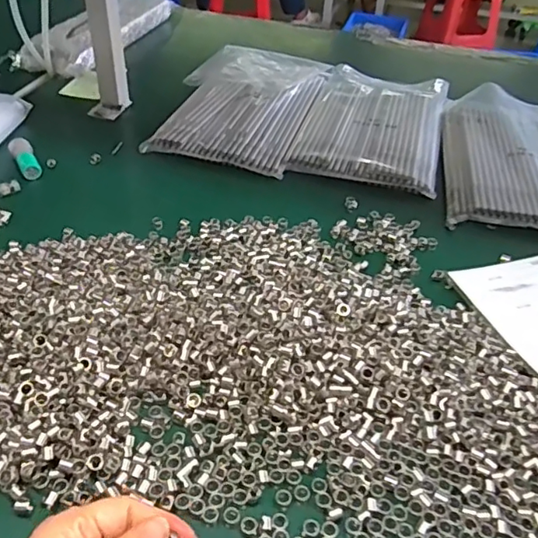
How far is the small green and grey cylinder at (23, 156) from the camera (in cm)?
65.6
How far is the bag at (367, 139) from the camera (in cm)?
79.4
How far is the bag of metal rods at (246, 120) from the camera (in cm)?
79.3
